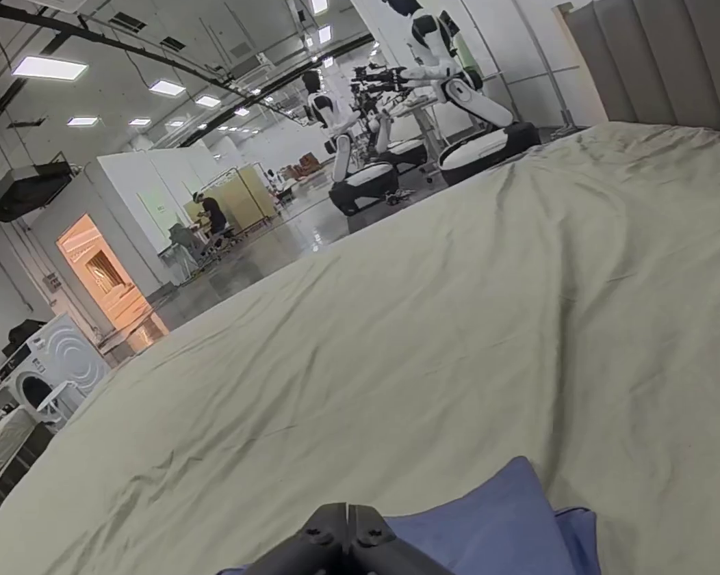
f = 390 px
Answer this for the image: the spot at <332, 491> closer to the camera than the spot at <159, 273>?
Yes
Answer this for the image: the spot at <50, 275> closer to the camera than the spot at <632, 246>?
No
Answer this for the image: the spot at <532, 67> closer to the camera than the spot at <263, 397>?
No
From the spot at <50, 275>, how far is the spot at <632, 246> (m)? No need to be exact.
8.9 meters
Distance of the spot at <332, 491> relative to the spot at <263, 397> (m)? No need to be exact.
0.2 meters
